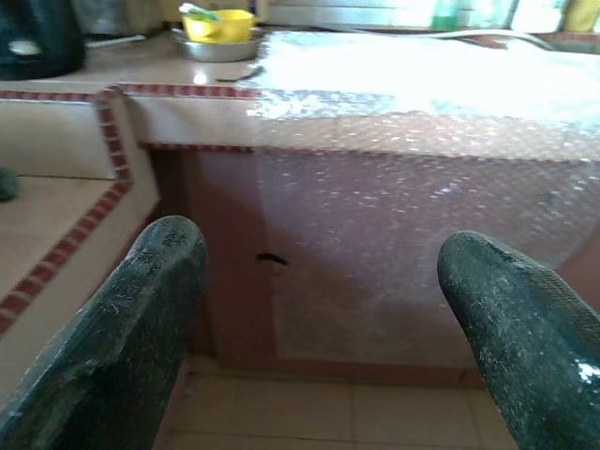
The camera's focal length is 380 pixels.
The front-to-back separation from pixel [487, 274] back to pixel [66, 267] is 0.312 m.
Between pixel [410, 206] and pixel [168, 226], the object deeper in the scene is pixel [410, 206].
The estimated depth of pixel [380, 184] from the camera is 0.510 m.
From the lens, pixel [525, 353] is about 0.065 m away.
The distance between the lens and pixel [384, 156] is 0.478 m.
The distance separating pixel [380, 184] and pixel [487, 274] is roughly 0.443 m.
